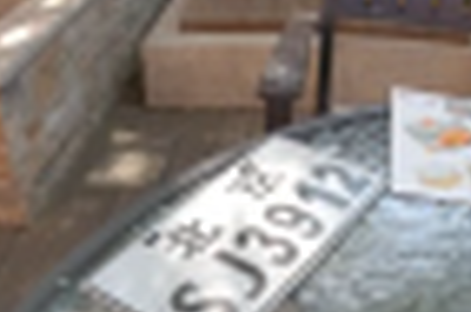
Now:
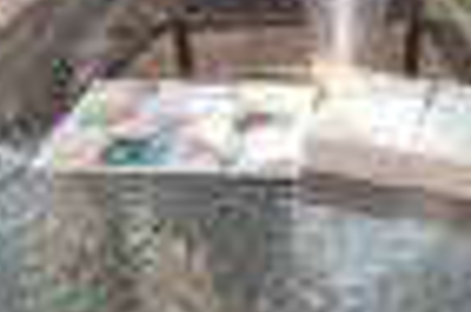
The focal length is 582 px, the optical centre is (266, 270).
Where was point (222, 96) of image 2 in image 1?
out of view
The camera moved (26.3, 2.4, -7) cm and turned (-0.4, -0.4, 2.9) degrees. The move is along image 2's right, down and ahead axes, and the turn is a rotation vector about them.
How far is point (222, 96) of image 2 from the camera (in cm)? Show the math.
Match in image 1: out of view, so can't triangulate
Depth by eye: about 48.7 cm
